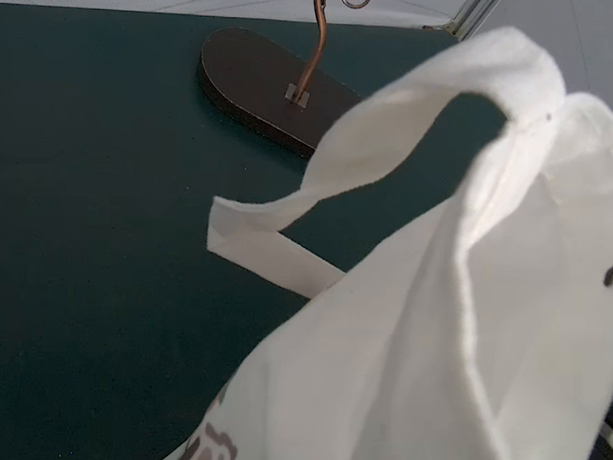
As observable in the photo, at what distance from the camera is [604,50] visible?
69.9 centimetres

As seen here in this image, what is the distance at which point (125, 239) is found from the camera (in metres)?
0.38

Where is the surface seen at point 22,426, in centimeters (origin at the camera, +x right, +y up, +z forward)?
(-18.1, -11.9, 28.8)

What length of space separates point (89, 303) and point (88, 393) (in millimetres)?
64

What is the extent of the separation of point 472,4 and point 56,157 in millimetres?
700

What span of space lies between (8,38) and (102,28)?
0.09 meters

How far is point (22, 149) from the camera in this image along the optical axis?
1.261ft

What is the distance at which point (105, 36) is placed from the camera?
0.48 m

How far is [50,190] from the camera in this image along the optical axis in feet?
1.24

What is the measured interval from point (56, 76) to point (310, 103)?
0.25 metres

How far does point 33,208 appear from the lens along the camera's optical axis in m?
0.36

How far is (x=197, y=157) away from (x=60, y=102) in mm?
121

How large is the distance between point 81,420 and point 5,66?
292 millimetres

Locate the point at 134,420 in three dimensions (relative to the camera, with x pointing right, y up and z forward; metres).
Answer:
(-0.120, -0.126, 0.316)

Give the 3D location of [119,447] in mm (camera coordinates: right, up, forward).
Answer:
(-127, -139, 304)

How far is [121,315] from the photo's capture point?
34.9 cm

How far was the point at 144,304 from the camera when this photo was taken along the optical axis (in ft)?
1.19

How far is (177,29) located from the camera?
531 millimetres
